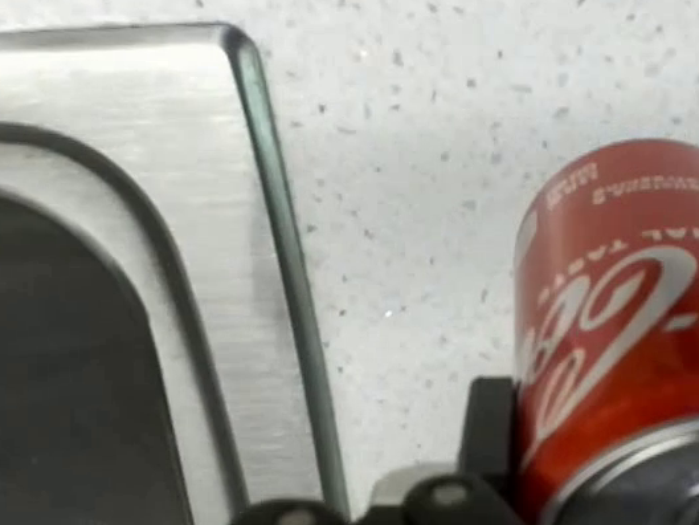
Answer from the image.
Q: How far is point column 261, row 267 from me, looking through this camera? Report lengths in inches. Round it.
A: 11in
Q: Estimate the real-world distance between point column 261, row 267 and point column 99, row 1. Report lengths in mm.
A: 80mm
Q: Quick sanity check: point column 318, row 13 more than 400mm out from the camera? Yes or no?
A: no
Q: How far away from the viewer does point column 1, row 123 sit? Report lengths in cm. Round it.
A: 28cm
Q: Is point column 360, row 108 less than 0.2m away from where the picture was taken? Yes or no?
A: no
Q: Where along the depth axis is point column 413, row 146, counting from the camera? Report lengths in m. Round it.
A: 0.27m
